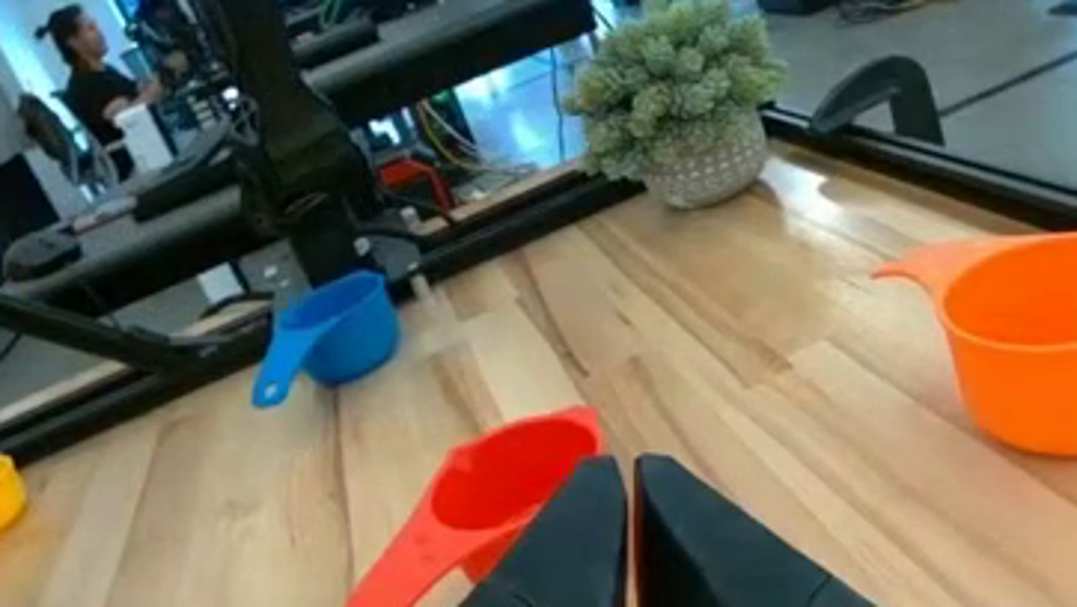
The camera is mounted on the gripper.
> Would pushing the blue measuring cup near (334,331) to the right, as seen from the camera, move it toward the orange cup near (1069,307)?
Yes.
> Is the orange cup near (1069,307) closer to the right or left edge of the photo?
Right.
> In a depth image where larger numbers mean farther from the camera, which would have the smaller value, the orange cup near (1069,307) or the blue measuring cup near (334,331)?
The orange cup.
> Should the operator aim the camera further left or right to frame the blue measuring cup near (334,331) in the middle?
Left.
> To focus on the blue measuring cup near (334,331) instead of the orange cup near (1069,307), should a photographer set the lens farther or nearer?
Farther.
